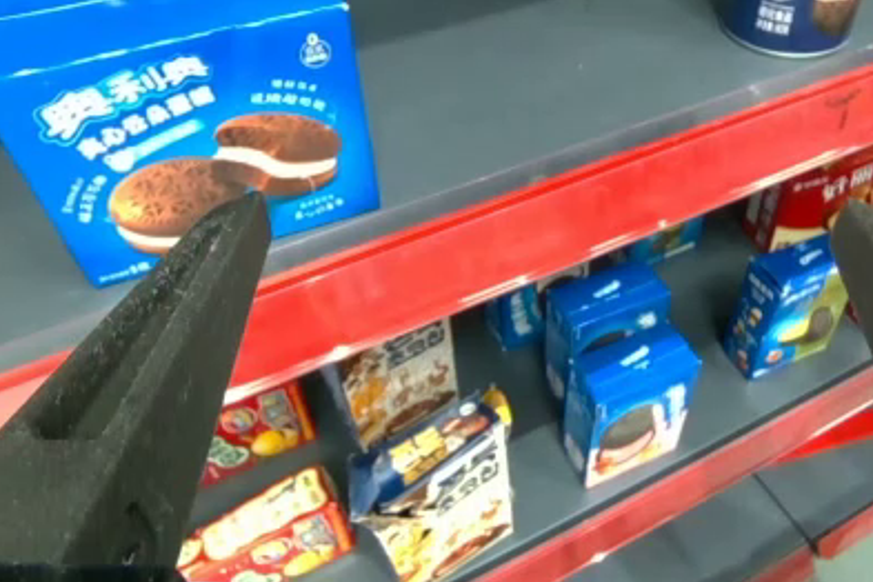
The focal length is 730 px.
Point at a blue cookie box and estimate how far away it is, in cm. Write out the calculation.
Location: (614, 300)
Endpoints: (545, 350), (654, 274)
Size in the image = √((654 - 545)² + (350 - 274)²) = 133 px
Physical size ≈ 11.9 cm
Depth = focal length · physical size / size in the image = 730 · 11.9 / 133 = 65.3 cm
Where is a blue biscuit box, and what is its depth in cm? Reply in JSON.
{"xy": [791, 294], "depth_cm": 63.6}
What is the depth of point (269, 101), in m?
0.24
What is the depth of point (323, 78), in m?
0.24
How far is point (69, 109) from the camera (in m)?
0.21
